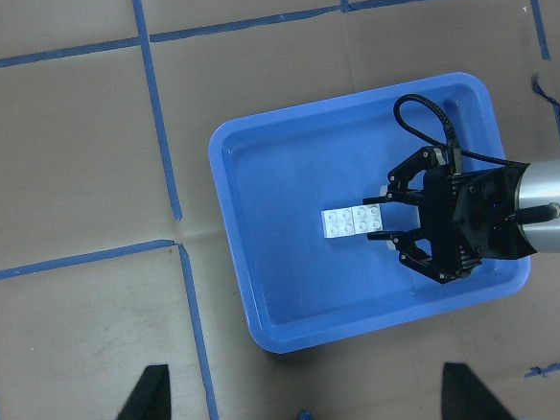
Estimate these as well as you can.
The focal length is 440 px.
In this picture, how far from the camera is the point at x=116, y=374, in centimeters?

50.7 cm.

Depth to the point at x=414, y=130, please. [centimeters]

50.4 cm.

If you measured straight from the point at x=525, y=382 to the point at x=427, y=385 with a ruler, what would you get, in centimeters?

12.2 cm.

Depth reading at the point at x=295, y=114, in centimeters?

50.4 cm.

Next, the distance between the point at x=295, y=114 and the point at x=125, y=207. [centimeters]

22.6 cm.

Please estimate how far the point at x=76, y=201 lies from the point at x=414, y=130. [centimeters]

39.8 cm.

